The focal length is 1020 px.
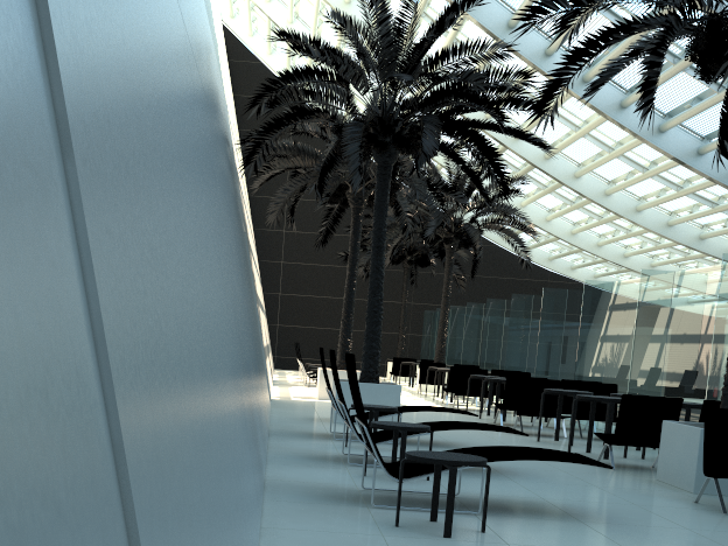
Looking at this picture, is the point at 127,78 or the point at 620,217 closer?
the point at 127,78

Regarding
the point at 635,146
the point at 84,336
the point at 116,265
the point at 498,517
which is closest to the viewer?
the point at 84,336

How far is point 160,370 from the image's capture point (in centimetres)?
243

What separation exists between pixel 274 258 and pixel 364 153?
25107 millimetres

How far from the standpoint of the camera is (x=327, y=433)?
537 inches

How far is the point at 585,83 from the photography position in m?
22.8

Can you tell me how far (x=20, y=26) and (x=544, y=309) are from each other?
2051 cm

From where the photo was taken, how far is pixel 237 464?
497cm

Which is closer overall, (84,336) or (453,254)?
(84,336)

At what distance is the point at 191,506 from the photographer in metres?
2.61

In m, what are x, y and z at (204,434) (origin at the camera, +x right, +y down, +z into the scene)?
(-0.53, 0.54, 3.37)

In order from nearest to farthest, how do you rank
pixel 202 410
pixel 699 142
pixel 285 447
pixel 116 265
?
pixel 116 265 < pixel 202 410 < pixel 285 447 < pixel 699 142

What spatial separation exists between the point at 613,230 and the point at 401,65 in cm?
1950

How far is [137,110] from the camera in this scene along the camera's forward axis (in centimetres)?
292

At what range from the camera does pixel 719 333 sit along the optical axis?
43.0ft

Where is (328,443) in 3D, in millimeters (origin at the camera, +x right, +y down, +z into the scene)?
(-421, 2051, 12220)

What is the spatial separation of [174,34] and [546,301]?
55.5 feet

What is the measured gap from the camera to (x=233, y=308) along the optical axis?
7761 millimetres

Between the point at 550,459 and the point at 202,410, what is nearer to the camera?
the point at 202,410

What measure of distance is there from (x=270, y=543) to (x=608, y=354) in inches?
535

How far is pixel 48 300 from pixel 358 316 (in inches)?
1556

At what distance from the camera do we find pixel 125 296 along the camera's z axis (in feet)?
6.72

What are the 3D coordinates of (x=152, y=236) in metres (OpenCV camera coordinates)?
(-0.57, -0.10, 2.76)
